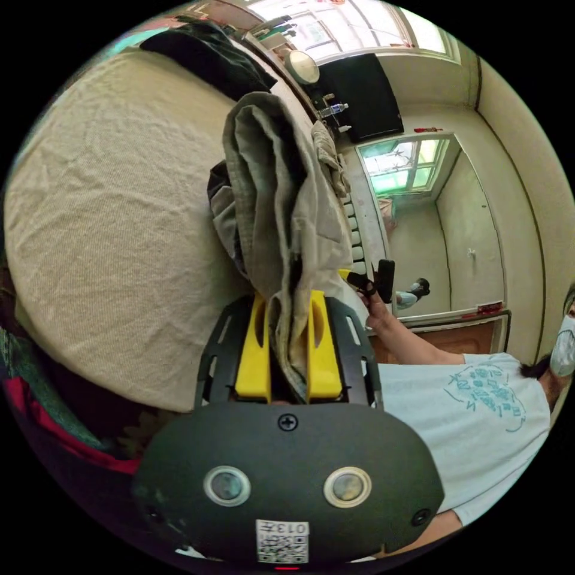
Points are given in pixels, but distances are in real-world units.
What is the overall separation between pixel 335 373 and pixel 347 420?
0.02 meters

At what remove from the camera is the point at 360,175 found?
1315 mm

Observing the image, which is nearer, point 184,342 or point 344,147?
point 184,342

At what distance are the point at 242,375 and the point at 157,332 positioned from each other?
0.10 m

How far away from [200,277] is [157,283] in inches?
1.74

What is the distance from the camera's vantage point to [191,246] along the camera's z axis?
0.467ft

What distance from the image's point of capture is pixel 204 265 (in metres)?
0.15

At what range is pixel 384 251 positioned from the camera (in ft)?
4.25

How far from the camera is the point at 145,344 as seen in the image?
0.10 m

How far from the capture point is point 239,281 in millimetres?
194

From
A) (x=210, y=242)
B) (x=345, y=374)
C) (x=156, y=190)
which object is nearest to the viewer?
(x=345, y=374)

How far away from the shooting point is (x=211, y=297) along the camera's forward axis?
0.518 feet

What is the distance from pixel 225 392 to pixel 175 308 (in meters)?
0.10

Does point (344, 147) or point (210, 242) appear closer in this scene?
point (210, 242)

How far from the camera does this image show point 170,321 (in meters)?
0.12

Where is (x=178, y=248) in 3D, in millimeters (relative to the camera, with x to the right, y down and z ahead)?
(-101, -39, 130)

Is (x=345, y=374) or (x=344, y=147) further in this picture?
(x=344, y=147)

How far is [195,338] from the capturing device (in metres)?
0.14

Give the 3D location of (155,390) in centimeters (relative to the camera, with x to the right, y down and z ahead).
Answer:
(-10.8, 7.9, 9.4)

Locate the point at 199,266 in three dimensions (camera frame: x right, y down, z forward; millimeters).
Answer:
(-89, -24, 149)

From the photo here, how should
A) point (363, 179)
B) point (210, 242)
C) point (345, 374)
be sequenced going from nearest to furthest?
point (345, 374)
point (210, 242)
point (363, 179)

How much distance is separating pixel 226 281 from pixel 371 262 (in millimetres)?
1397

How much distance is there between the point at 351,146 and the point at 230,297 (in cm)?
201.5
